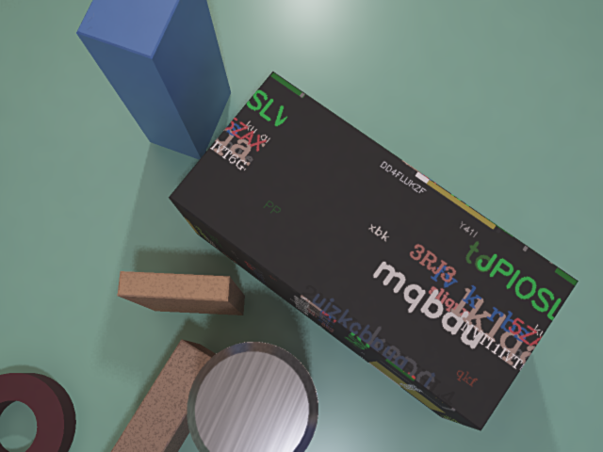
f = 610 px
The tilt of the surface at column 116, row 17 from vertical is 90°.
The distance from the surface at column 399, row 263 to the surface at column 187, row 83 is 5.8 inches.
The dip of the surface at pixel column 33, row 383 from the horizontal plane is 1°.
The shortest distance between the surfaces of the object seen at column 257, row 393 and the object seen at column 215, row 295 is 1.0 inches.
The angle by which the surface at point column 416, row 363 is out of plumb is 90°.
